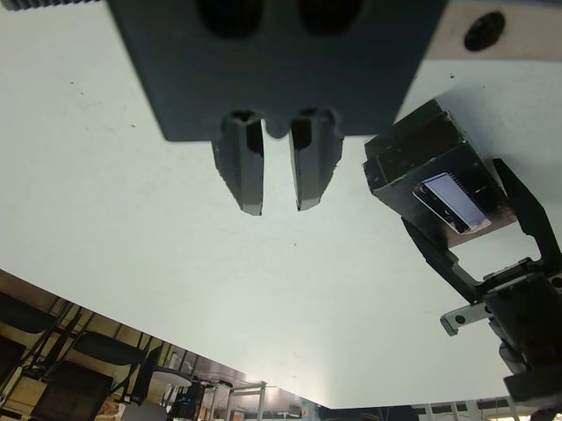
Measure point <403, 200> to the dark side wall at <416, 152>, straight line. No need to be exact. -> about 3cm
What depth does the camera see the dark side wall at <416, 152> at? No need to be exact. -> about 15cm
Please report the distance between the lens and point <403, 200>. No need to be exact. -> about 17cm
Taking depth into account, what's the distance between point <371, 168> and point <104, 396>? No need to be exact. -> about 286cm
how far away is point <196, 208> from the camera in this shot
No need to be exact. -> about 26cm
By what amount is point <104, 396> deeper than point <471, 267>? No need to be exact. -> about 178cm
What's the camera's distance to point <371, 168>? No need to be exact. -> about 17cm
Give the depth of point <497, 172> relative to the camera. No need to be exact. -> about 18cm
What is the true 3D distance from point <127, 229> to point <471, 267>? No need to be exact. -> about 37cm
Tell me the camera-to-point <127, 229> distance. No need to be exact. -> about 30cm
